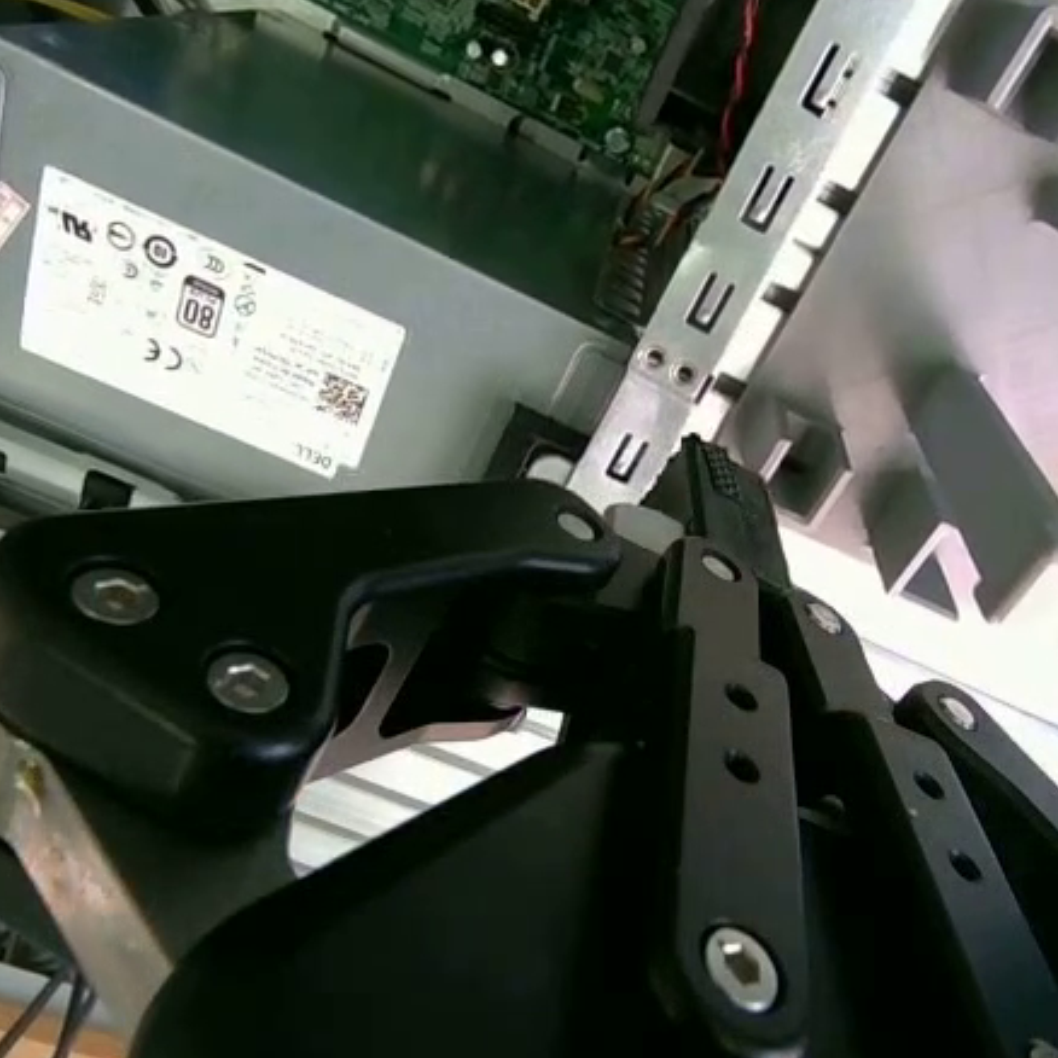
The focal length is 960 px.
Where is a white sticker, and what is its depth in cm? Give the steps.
Position in the image: (141, 303)
Edges: (33, 255), (377, 408)
Span in pixels = √((377 - 33)² + (408 - 255)²) = 376 px
Actual span ≈ 7.7 cm
Depth = focal length · actual span / span in pixels = 960 · 7.7 / 376 = 19.7 cm
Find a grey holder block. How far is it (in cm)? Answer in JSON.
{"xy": [1042, 66], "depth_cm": 29.4}
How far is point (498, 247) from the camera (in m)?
0.216
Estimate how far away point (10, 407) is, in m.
0.217
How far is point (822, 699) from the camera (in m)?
0.110
